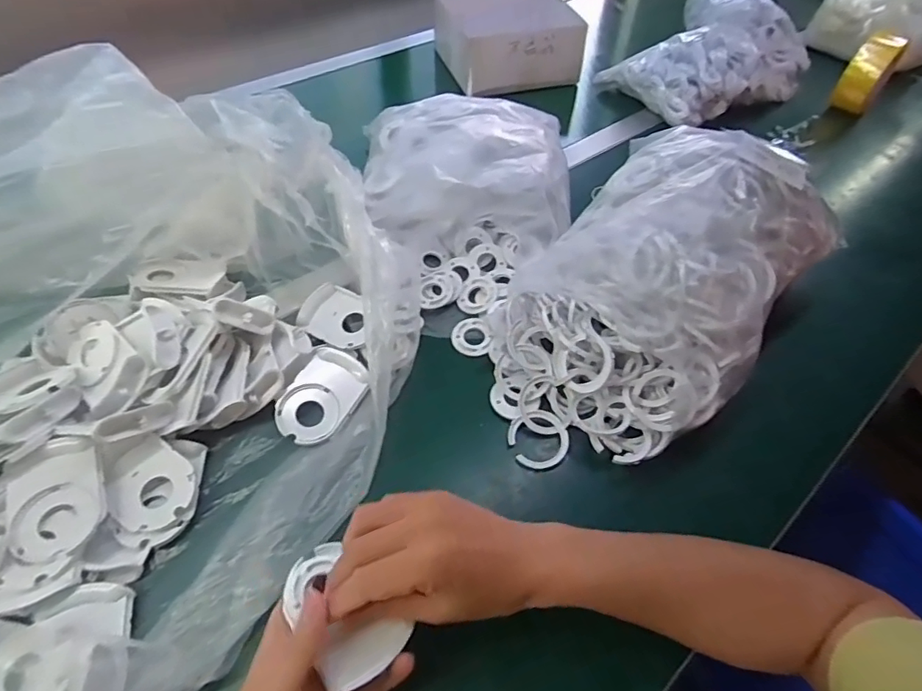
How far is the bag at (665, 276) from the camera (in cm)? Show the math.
Endpoints: (793, 155), (517, 461)
Actual span ≈ 39.2 cm
Apparent span = √((793 − 517)² + (461 − 155)²) = 412 px
Focal length ≈ 520 px
Depth = focal length × actual span ÷ apparent span = 520 × 39.2 ÷ 412 = 49.5 cm
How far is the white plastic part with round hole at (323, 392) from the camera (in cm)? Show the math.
Endpoints: (355, 356), (293, 441)
Actual span ≈ 9.2 cm
Apparent span = √((355 − 293)² + (441 − 356)²) = 105 px
Depth = focal length × actual span ÷ apparent span = 520 × 9.2 ÷ 105 = 45.6 cm
